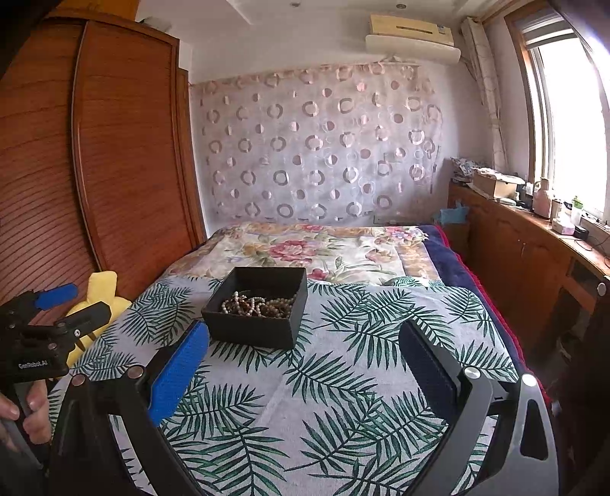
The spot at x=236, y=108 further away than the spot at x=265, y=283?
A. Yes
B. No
A

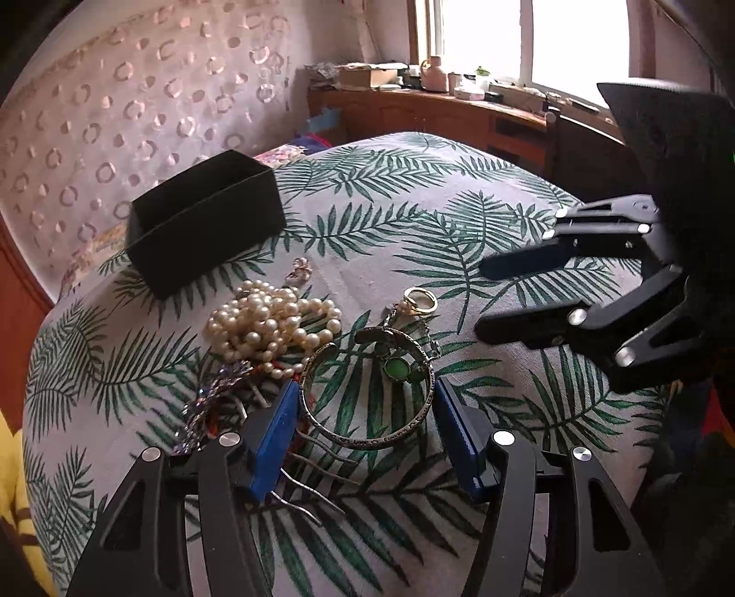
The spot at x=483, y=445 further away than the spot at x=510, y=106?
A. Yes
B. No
B

